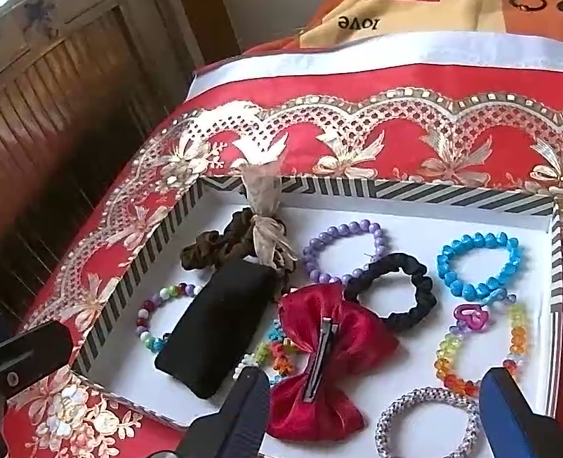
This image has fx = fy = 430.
### the black pouch near <221, 324> or the red bow clip near <330, 367> nearer to camera
The red bow clip

### Tell me the depth offset from point <463, 347> to the black scrunchie near <393, 289>.
Around 5.1 cm

### Point <65, 338> — depth?
Around 16.2 cm

### Is point <381, 57> further away from the camera than point <201, 74>? Yes or no?
No

### Which one is closer to the lens, point <490, 284> or point <88, 53>, in this image?
Point <490, 284>

### Say the depth of point <401, 173>.
Around 39.9 cm

